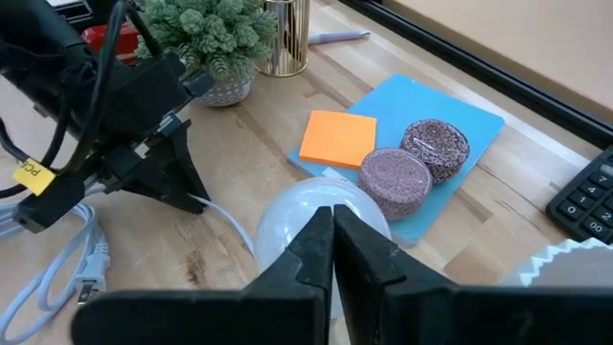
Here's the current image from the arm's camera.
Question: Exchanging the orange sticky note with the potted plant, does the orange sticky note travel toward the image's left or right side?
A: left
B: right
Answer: A

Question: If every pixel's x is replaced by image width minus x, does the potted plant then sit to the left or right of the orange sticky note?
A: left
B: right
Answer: B

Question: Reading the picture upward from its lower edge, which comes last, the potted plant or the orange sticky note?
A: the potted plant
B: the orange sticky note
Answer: A

